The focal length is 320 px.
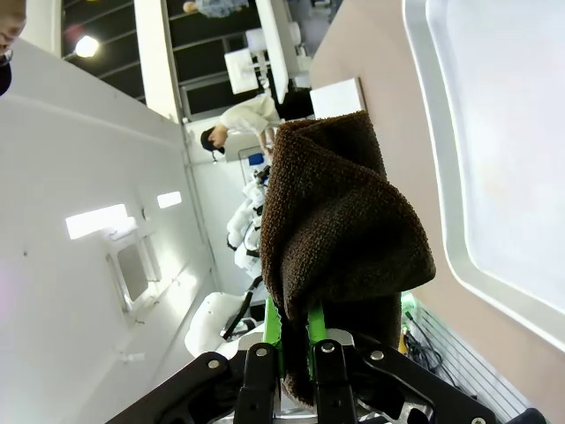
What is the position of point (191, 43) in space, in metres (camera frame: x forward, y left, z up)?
(5.130, 1.678, 3.183)

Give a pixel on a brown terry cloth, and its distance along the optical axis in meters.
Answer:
[340,221], 0.123 meters

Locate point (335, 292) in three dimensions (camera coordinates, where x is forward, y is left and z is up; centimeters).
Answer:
(12.4, -2.0, -2.9)

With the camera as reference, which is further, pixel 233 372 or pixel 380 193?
pixel 380 193

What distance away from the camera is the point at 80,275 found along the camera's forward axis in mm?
2029

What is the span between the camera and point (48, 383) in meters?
1.34

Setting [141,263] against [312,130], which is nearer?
[312,130]

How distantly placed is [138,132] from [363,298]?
4.19 meters

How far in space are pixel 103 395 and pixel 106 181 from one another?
1.90 meters

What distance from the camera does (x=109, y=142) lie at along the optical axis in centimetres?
291.2

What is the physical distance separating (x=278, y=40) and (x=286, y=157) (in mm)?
1848

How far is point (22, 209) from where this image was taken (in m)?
1.53

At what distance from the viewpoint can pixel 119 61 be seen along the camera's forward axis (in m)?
4.79

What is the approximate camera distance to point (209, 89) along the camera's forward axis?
547.8 cm

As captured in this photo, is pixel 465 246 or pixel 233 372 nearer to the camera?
pixel 233 372

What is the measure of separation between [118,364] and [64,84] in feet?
7.81

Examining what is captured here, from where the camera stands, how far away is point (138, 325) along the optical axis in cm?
264.0

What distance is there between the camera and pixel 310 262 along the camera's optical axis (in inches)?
4.78
